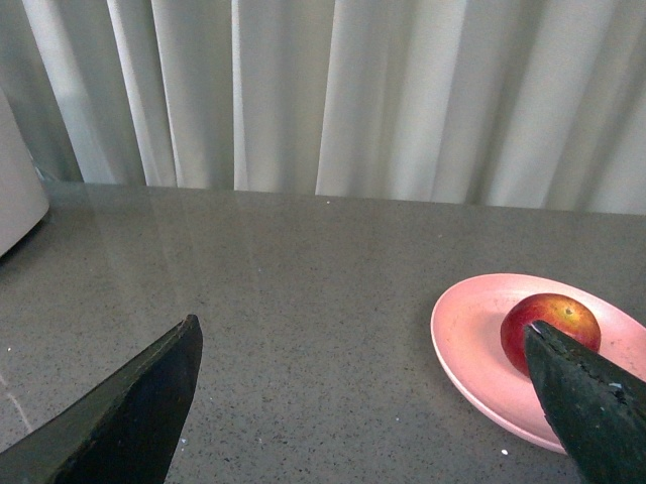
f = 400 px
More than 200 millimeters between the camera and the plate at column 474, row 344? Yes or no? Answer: Yes.
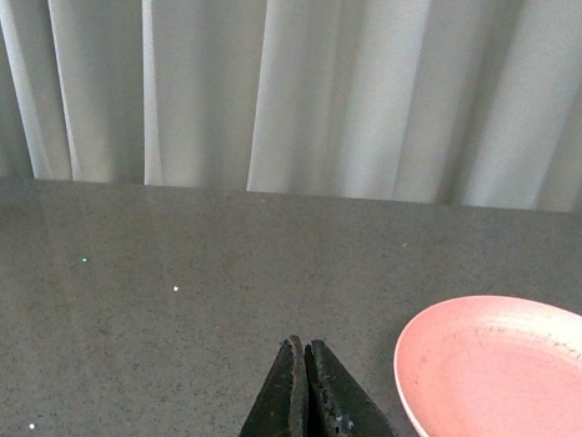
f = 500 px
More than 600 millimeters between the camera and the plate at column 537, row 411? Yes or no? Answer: No.
